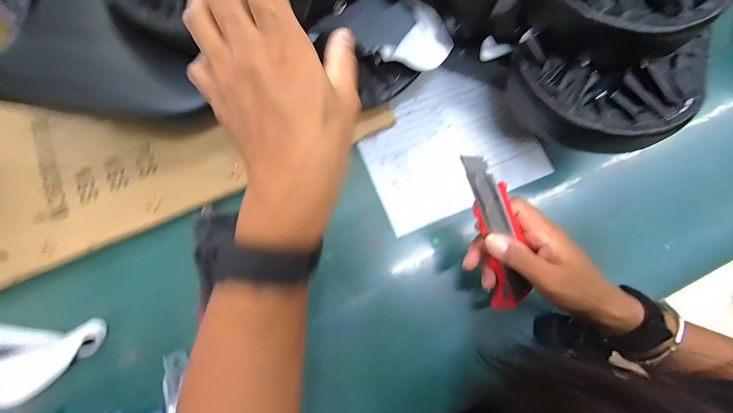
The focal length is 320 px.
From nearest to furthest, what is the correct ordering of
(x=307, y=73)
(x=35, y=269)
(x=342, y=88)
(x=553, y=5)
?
(x=307, y=73) → (x=342, y=88) → (x=553, y=5) → (x=35, y=269)

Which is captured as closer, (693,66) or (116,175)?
(693,66)

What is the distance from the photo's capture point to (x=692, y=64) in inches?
11.85

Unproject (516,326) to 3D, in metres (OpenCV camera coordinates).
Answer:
(0.165, 0.131, 0.353)

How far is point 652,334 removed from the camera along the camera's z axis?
0.273m

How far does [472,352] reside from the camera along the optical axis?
352 mm

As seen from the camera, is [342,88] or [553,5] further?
[553,5]

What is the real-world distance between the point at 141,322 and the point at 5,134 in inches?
10.42

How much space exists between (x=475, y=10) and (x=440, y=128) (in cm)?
12.8

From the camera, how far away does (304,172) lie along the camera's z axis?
0.166 metres

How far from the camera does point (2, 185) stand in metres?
0.352

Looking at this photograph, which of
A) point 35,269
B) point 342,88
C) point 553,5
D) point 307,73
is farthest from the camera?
point 35,269

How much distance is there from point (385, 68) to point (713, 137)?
42.6 cm

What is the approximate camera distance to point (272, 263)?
0.170 m

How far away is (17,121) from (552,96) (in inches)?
23.16

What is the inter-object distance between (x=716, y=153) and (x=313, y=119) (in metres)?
0.525

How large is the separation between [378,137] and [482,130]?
0.129 meters

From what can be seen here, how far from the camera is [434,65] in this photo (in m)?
0.325

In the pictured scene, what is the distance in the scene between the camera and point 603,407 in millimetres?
190

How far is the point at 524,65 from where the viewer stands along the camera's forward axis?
1.024 feet

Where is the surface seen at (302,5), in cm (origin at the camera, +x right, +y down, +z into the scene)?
(-5.2, -16.3, 26.0)

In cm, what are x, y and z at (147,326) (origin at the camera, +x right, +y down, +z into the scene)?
(-26.6, 14.6, 39.0)

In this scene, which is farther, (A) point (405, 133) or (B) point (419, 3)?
(A) point (405, 133)
